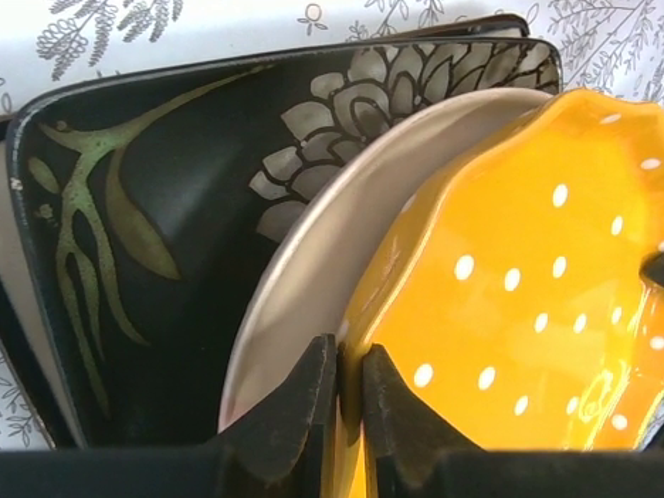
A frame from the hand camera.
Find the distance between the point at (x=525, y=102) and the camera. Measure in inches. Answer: About 6.9 in.
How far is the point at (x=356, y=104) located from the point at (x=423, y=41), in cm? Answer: About 2.9 cm.
